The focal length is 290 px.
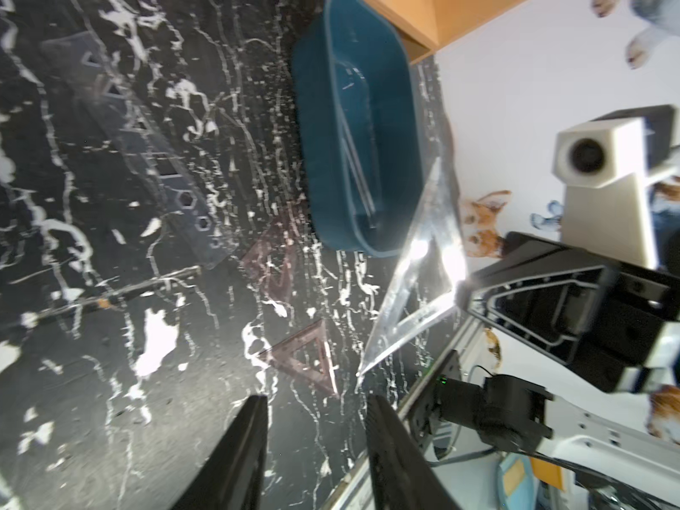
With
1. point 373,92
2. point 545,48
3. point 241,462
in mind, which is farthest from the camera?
point 545,48

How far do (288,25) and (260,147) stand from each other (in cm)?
14.0

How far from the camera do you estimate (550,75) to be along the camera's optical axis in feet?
1.829

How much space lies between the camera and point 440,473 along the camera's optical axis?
49.8 centimetres

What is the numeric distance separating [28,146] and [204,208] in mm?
100

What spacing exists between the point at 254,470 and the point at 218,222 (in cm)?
18.2

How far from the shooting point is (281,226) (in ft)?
0.899

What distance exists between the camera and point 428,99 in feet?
1.874

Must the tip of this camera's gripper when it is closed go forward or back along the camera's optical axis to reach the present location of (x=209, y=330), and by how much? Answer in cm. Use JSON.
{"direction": "forward", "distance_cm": 12.0}

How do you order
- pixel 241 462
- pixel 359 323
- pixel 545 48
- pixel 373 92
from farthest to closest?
pixel 545 48 > pixel 373 92 > pixel 359 323 > pixel 241 462

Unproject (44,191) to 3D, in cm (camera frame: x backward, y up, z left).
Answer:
(-14.7, 3.3, 16.6)

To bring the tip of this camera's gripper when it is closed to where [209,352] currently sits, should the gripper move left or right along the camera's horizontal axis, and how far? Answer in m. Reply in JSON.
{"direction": "left", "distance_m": 0.095}

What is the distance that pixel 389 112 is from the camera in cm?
38.2

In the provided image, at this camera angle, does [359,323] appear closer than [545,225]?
Yes

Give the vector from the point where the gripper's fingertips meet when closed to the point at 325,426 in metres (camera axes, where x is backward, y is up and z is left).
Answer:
(-0.210, -0.122, 0.010)

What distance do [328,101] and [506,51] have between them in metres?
0.532

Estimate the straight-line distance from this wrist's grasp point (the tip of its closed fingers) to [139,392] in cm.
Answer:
15.3

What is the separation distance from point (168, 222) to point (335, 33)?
0.860 ft

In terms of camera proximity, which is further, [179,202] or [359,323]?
[359,323]

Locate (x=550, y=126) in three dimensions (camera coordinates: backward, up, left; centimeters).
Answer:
(-57.6, 23.3, -40.4)

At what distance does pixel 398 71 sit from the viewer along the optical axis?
1.184 ft

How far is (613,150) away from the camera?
185 mm

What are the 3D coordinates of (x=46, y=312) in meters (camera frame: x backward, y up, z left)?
(-0.146, -0.030, 0.162)

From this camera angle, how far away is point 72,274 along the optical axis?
0.155m

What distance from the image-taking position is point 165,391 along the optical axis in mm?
190

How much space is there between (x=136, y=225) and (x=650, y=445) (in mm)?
589
